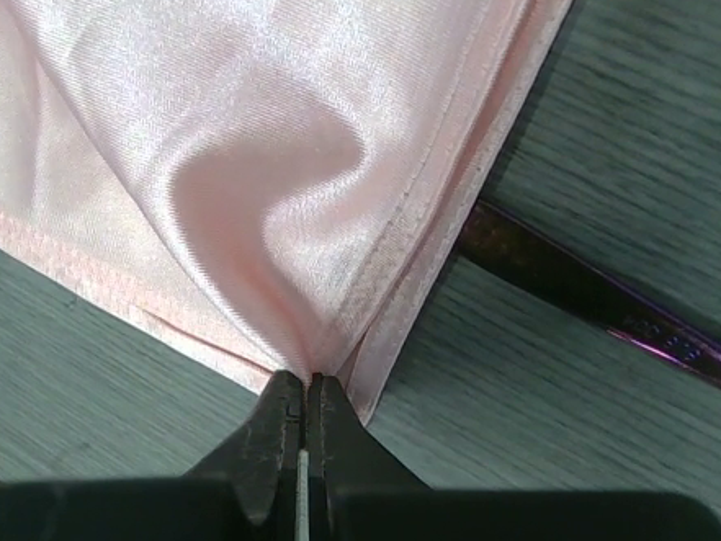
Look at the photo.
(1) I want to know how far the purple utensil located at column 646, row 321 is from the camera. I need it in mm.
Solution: The purple utensil located at column 646, row 321 sits about 115 millimeters away.
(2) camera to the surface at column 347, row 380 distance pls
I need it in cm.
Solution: Approximately 15 centimeters.
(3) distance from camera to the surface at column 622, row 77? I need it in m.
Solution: Its depth is about 0.10 meters.
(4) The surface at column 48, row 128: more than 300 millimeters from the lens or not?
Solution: nope
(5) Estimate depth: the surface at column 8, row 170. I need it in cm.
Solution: It's about 17 centimeters away.
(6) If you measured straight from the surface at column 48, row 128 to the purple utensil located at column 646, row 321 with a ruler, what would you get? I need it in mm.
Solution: Roughly 140 millimeters.
